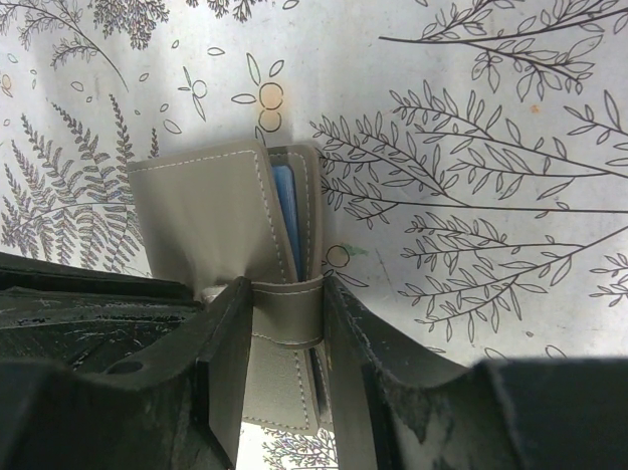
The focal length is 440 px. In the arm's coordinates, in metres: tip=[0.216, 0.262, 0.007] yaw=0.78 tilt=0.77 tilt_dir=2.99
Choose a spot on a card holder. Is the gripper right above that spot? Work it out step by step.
Card holder: at (205, 191)
Going straight down, the gripper lands at: (288, 287)
Gap right in the image ≈ -0.026 m
Gap up in the image ≈ 0.033 m
Image right, in the arm's axes = (cos(yaw), sin(yaw)) = (cos(0.78), sin(0.78)) = (0.711, 0.703)
Image up, in the arm's axes = (-sin(yaw), cos(yaw)) = (-0.703, 0.711)
Move = gap right · image right + gap up · image up = -0.026 · (0.711, 0.703) + 0.033 · (-0.703, 0.711) = (-0.042, 0.005) m
Target = tip + move = (0.216, 0.262) + (-0.042, 0.005) = (0.174, 0.267) m
Distance to move = √((-0.042)² + 0.005²) = 0.042 m
Lined up (within 0.02 m)? 0.042 ≥ 0.02, so no
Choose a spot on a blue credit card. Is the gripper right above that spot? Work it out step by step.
Blue credit card: at (284, 178)
Going straight down, the gripper lands at: (288, 287)
Gap right in the image ≈ 0.000 m
Gap up in the image ≈ 0.038 m
Image right, in the arm's axes = (cos(yaw), sin(yaw)) = (cos(0.78), sin(0.78)) = (0.711, 0.703)
Image up, in the arm's axes = (-sin(yaw), cos(yaw)) = (-0.703, 0.711)
Move = gap right · image right + gap up · image up = 0.000 · (0.711, 0.703) + 0.038 · (-0.703, 0.711) = (-0.027, 0.027) m
Target = tip + move = (0.216, 0.262) + (-0.027, 0.027) = (0.189, 0.289) m
Distance to move = √((-0.027)² + 0.027²) = 0.038 m
Lined up (within 0.02 m)? 0.038 ≥ 0.02, so no
